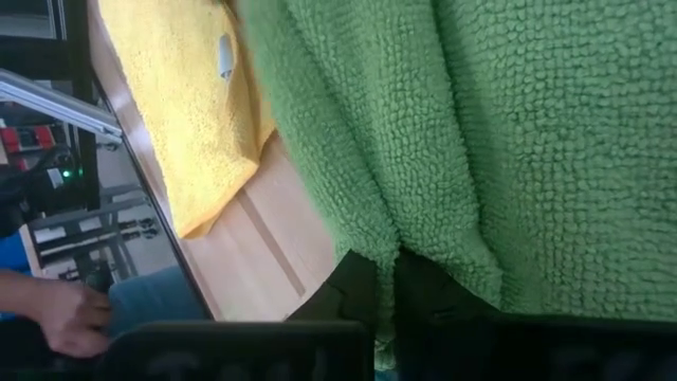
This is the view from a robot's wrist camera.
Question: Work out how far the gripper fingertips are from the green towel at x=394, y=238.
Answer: My estimate: 0.013 metres.

